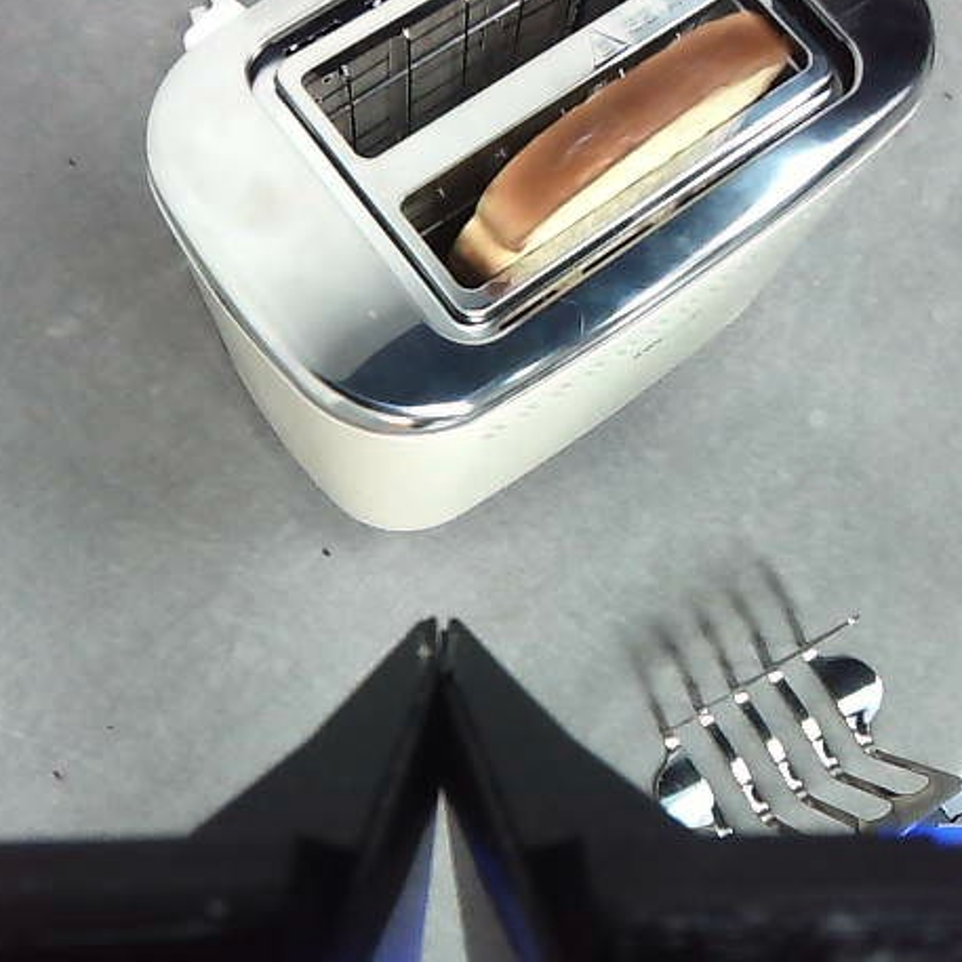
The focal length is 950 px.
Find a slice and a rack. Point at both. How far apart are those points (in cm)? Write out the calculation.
Slice: at (634, 152), depth ≈ 25.9 cm
Rack: at (782, 710), depth ≈ 43.3 cm
Gap across the image ≈ 22.2 cm
Depth gap = 43.3 - 25.9 = 17.4 cm
Distance = √(gap across the image² + depth gap²) = √(22.2² + 17.4²) = 28.2 cm
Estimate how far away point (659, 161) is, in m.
0.280
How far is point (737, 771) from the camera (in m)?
0.425
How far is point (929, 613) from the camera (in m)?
0.449
